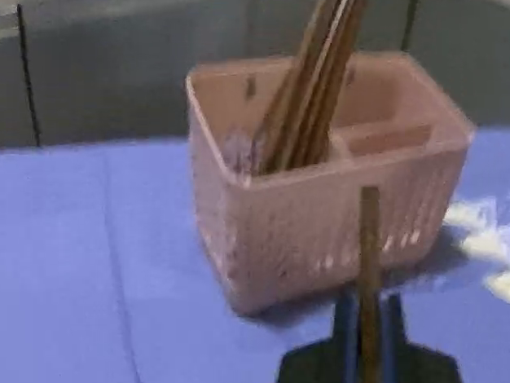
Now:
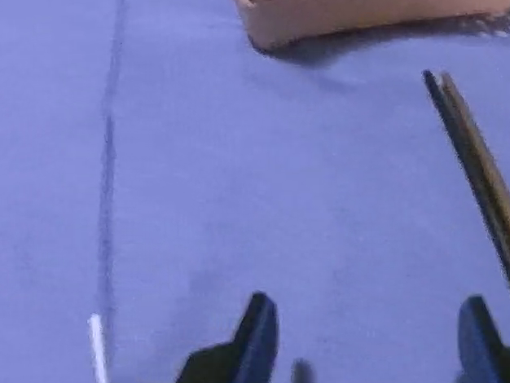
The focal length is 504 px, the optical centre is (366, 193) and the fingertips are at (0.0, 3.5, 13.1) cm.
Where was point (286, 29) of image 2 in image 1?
[262, 300]
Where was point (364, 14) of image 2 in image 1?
[319, 284]
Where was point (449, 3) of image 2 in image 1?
[382, 264]
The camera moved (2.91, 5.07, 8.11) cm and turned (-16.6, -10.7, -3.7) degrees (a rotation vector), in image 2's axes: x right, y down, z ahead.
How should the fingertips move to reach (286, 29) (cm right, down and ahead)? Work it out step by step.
In image 1: (262, 300)
Lens distortion: too large to triangulate
Depth by eye ≈ 22.0 cm
Right of the camera ≈ -3.7 cm
Down from the camera ≈ -7.5 cm
From the fingertips = (right, down, depth) − fingertips = (-3.7, -7.5, 22.0) − (0.0, 3.5, 13.1) = (-3.7, -11.0, 8.9) cm
Would closing now pinch that exact spot? no
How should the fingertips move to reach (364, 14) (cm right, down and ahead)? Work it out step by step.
In image 1: (319, 284)
Lens distortion: too large to triangulate
Depth by eye ≈ 22.9 cm
Right of the camera ≈ -0.1 cm
Down from the camera ≈ -8.5 cm
From the fingertips = (right, down, depth) − fingertips = (-0.1, -8.5, 22.9) − (0.0, 3.5, 13.1) = (-0.1, -12.0, 9.8) cm
Would closing now pinch that exact spot? no
